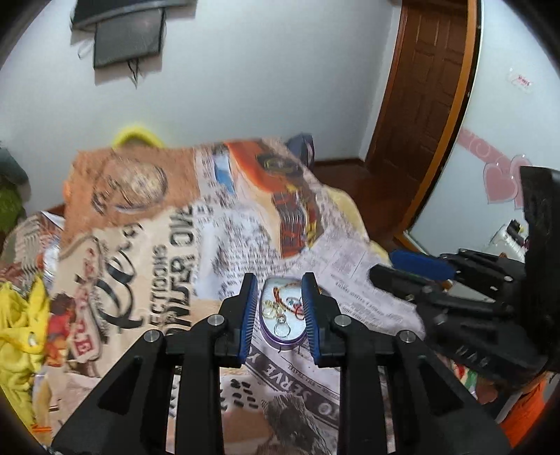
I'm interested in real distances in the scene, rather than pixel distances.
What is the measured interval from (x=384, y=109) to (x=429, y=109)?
49.1 cm

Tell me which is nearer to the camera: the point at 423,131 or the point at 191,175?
the point at 191,175

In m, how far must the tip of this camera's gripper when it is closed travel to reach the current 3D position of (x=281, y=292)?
0.168

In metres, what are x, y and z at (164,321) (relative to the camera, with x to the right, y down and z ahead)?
(-0.141, 0.115, 0.215)

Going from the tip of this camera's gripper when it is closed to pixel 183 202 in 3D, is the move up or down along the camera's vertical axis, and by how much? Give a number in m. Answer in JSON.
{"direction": "up", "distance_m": 0.091}

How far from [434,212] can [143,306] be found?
4.397ft

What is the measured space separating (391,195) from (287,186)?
1.592m

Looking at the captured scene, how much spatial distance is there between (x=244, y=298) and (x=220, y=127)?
1404 mm

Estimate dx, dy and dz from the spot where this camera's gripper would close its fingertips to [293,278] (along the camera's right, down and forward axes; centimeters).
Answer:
(1.8, 4.0, 17.2)

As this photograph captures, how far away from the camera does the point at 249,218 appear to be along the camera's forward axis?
395 millimetres

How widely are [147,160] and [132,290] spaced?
428 millimetres

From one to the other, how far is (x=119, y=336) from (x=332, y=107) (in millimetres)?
1915

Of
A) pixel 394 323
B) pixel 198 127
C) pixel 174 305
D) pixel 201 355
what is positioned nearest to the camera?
pixel 201 355

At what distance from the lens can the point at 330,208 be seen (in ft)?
1.656

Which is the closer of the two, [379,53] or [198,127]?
[198,127]

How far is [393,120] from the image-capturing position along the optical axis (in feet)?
5.348

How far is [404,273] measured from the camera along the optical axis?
127 millimetres

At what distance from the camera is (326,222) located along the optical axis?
1.462 feet

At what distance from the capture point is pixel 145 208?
42.6cm

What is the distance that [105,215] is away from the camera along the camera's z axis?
365 mm

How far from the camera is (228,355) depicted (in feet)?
0.216

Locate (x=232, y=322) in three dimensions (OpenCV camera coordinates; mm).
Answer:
(-20, 40, 81)

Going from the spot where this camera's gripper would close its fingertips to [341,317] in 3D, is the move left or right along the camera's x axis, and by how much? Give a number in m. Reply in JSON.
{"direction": "right", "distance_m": 0.024}

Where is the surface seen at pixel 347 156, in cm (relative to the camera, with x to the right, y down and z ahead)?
(69.8, -72.5, 209.2)

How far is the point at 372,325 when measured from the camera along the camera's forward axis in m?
0.266

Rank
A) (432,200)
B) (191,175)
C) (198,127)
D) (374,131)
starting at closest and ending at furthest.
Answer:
(191,175) < (432,200) < (198,127) < (374,131)

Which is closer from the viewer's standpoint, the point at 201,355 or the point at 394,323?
the point at 201,355
